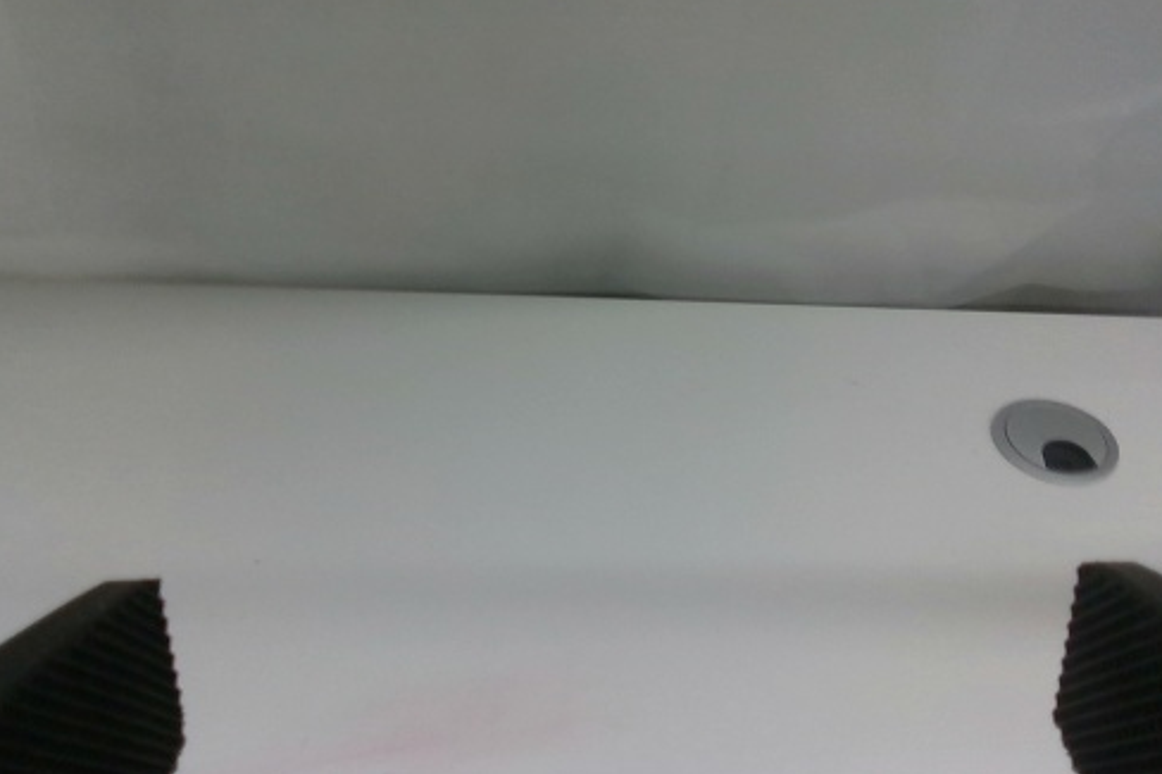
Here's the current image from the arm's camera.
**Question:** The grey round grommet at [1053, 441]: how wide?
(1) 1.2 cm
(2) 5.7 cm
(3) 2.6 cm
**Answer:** 2

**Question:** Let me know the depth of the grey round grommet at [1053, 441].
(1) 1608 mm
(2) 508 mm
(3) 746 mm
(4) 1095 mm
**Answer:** 2

